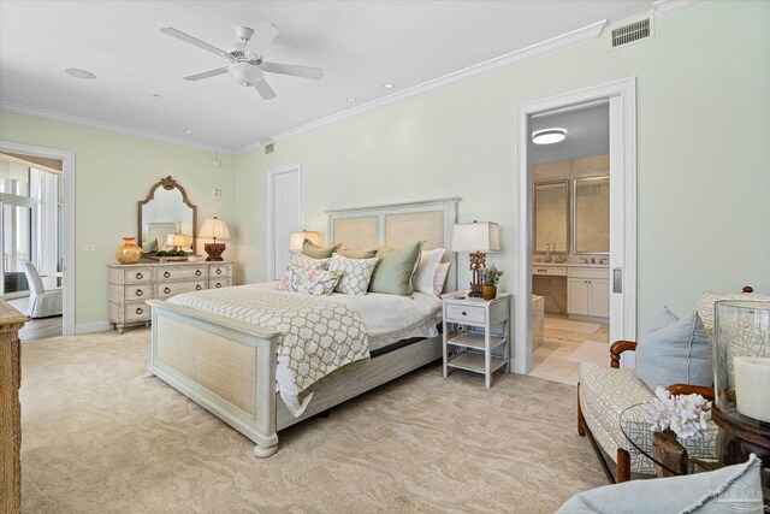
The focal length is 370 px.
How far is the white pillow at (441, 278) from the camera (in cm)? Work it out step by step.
Endpoints: (446, 262), (436, 295)
True size ≈ 34.4 cm
Apparent size = √((446 - 436)² + (295 - 262)²) = 34 px
Distance from the camera = focal length · true size / apparent size = 370 · 34.4 / 34 = 374.4 cm
